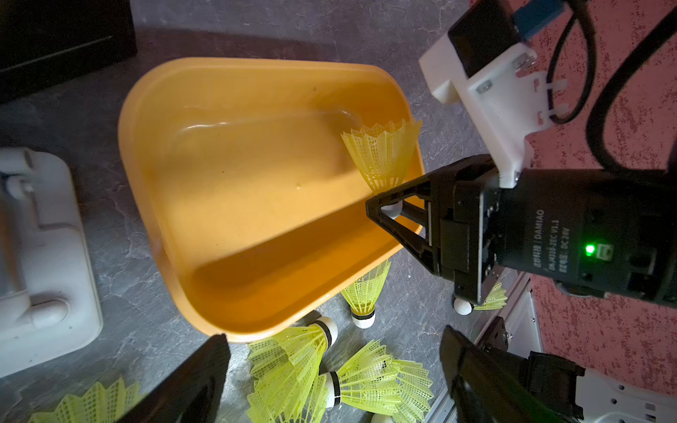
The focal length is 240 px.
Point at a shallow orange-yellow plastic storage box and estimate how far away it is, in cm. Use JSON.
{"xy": [250, 188], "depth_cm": 21.1}
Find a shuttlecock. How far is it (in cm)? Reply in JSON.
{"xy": [360, 294], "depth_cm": 23.0}
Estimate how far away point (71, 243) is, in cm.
13.9
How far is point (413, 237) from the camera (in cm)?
17.8
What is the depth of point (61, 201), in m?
0.14
